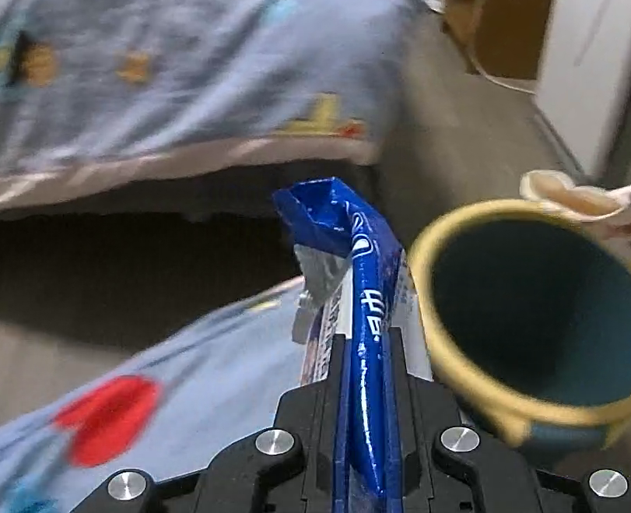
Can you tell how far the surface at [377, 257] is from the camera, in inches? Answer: 5.5 inches
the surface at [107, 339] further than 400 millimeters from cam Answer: Yep
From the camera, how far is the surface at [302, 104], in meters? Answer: 0.407 meters
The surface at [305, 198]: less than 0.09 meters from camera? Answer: Nope
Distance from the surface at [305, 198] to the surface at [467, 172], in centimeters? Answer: 87.6 centimeters
